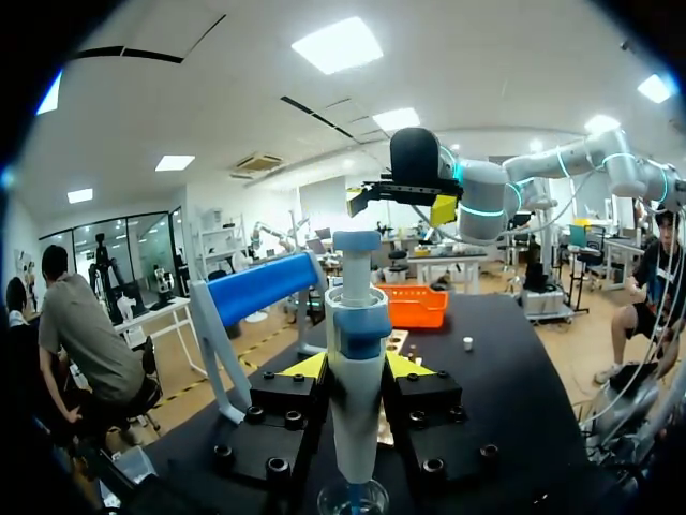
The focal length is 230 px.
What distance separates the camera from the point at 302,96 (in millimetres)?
1927

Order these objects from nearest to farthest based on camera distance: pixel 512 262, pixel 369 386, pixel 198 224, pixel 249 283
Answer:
1. pixel 369 386
2. pixel 249 283
3. pixel 198 224
4. pixel 512 262

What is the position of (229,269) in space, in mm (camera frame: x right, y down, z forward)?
(-2595, 33, 4269)

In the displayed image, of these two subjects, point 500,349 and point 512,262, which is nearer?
point 500,349

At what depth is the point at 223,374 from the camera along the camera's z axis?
5.307 feet

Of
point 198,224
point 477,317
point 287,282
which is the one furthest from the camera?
point 198,224

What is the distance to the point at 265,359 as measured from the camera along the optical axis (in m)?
1.888

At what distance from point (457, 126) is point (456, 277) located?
101.77 inches

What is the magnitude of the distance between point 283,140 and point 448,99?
2.506 meters

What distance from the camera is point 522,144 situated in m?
3.120

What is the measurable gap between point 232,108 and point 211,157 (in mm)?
1480

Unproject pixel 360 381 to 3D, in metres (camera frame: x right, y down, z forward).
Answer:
(0.003, 0.051, 0.093)

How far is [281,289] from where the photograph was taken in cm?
39.7

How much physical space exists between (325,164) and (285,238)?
2457 millimetres

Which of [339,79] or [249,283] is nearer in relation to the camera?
[249,283]

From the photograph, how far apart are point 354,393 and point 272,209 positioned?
6483 mm

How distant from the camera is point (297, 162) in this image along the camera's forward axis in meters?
4.378

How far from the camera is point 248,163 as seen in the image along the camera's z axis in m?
3.592

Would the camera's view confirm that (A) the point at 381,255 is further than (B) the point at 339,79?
Yes

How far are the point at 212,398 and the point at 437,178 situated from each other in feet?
6.315

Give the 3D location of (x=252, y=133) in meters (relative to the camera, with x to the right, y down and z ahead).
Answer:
(-1.430, -1.898, 2.565)

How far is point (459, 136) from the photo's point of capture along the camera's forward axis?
10.604ft

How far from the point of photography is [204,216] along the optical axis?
396.4cm
